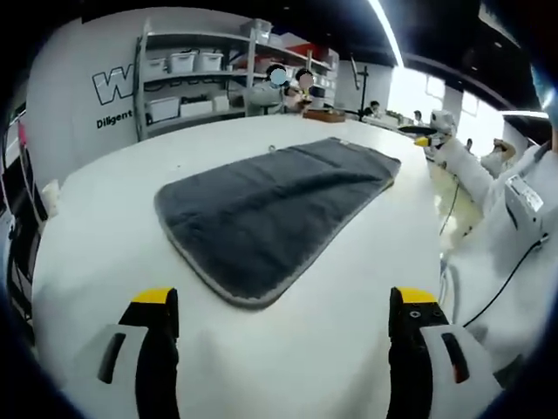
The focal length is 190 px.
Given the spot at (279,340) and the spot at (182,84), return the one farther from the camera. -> the spot at (182,84)
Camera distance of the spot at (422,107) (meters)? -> about 3.69 meters
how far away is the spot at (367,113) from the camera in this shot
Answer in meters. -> about 3.71 meters
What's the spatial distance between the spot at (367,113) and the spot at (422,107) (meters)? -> about 2.23 meters
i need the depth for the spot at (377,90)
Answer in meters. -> about 4.32 meters
